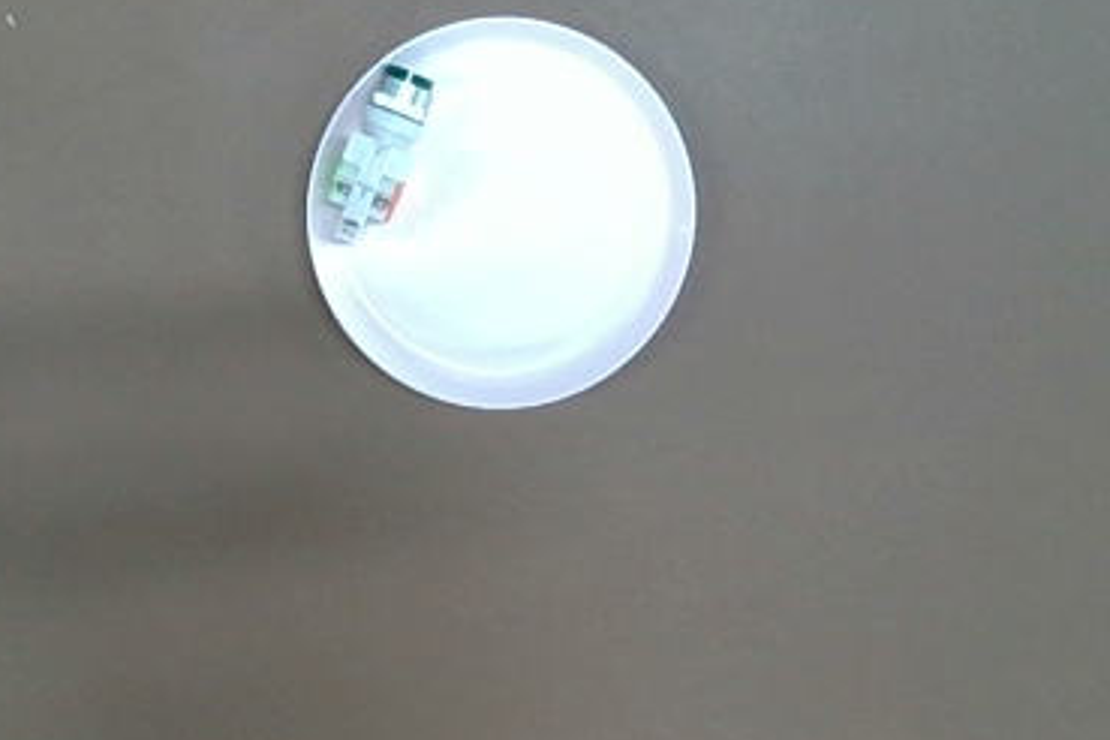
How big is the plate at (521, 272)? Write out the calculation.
Real size ≈ 18.4 cm
Edges: (500, 19), (500, 407)
Apparent size = 407 - 19 = 388 px
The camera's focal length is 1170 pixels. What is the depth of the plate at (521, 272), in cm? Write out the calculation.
Distance from the camera = focal length * real size / apparent size = 1170 * 18.4 / 388 = 55.5 cm
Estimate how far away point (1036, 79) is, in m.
0.55
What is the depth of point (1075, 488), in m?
0.59
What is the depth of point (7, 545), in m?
0.60
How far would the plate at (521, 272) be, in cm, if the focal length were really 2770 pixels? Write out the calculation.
Distance from the camera = focal length * real size / apparent size = 2770 * 18.4 / 388 = 131.4 cm
